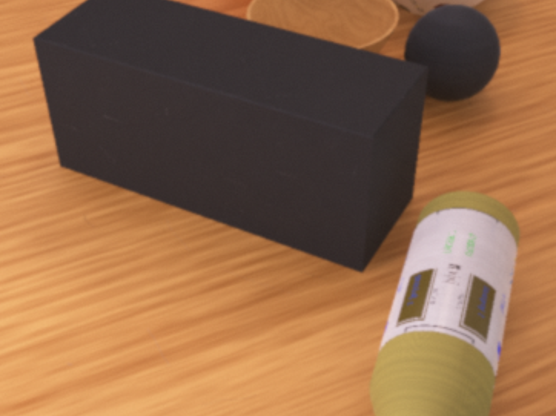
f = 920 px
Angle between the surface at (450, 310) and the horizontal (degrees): 3°
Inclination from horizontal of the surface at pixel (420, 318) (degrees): 24°
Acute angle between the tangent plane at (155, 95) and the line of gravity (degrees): 0°
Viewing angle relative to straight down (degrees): 50°
